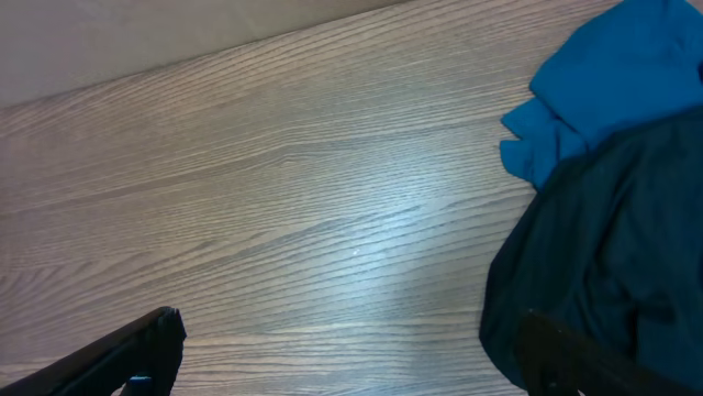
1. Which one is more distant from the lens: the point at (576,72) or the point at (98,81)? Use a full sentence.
Looking at the point at (576,72) and the point at (98,81), the one further back is the point at (98,81).
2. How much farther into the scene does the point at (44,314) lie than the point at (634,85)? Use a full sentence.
The additional distance from the camera to the point at (44,314), beyond the point at (634,85), is 14.1cm.
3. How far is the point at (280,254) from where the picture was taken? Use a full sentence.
Looking through the camera, the point at (280,254) is about 43.6cm away.
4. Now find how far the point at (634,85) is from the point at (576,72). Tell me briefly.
Straight-line distance, the point at (576,72) to the point at (634,85): 5.3cm.
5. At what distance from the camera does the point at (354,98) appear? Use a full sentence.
The point at (354,98) appears at a camera distance of 44.1cm.
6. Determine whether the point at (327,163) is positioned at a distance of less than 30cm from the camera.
No.
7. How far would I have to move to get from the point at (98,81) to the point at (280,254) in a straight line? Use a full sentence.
Measured in 3D, the distance from the point at (98,81) to the point at (280,254) is 38.0cm.
